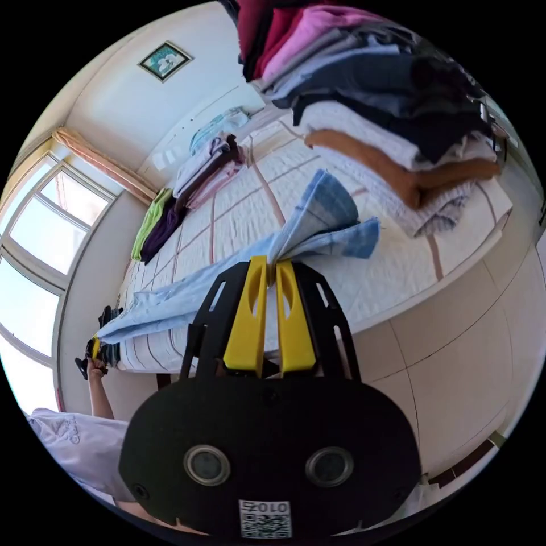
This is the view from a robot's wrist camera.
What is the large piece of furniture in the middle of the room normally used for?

It is a bed, normally used for sleeping or resting.

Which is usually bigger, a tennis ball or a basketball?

A basketball

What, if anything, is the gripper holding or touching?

It is pinching a piece of light blue fabric.

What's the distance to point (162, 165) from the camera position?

153.5 cm

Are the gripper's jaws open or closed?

Closed, or nearly so

